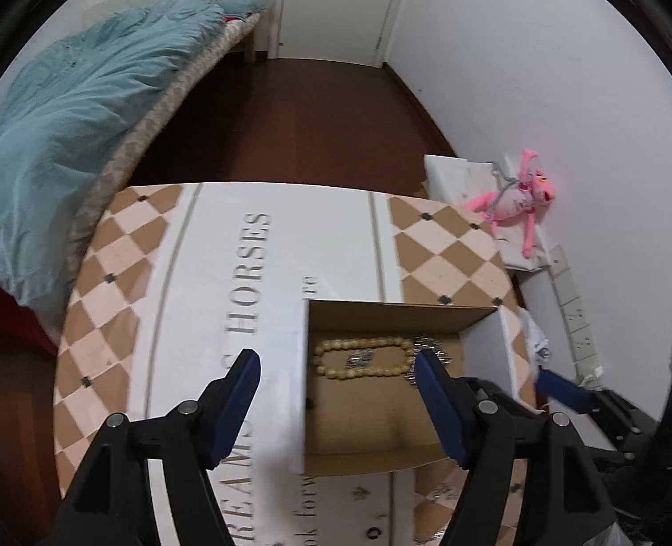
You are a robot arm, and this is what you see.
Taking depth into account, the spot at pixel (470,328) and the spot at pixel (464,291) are sixty-four millimetres apart.
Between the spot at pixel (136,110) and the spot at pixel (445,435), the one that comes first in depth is the spot at pixel (445,435).
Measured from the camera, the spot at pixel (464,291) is three hundred three millimetres away.
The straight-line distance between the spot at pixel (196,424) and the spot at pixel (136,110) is five hundred sixty-four millimetres.
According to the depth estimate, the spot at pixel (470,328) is two hundred fifty-two millimetres from the camera.
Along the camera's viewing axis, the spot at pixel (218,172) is nine hundred thirty-three millimetres out.
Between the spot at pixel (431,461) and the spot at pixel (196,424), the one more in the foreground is the spot at pixel (196,424).
